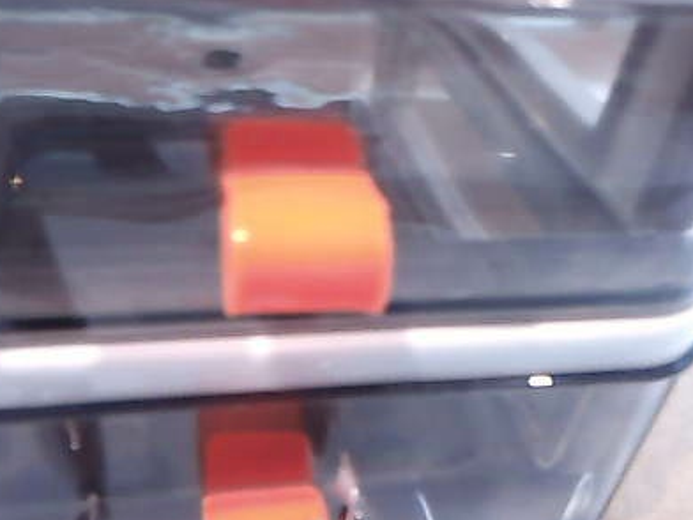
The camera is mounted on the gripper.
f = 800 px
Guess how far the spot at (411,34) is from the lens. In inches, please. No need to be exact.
Roughly 4 in.

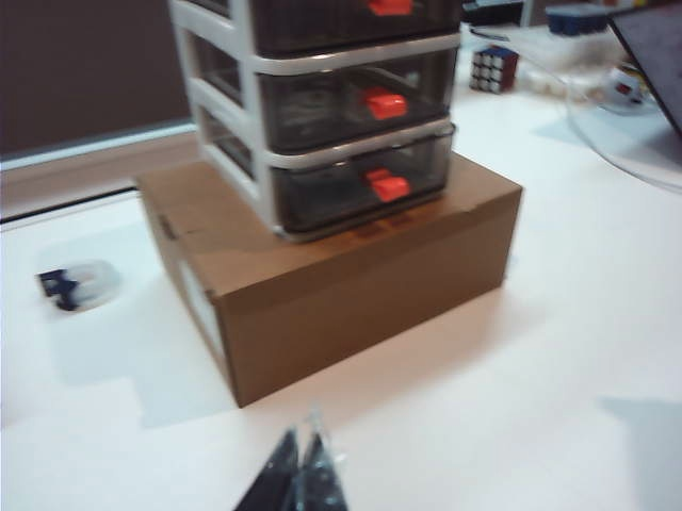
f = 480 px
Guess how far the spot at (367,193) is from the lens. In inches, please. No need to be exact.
Roughly 12 in.

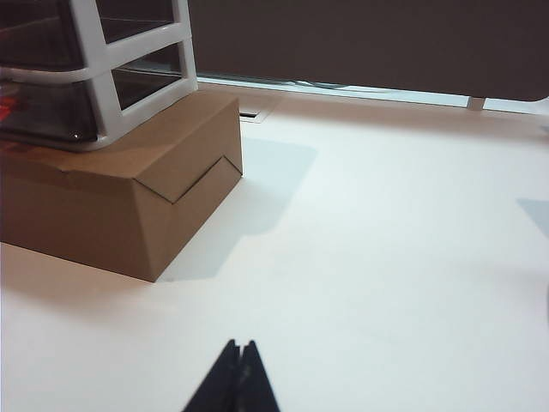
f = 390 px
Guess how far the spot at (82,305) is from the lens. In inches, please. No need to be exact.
Roughly 11 in.

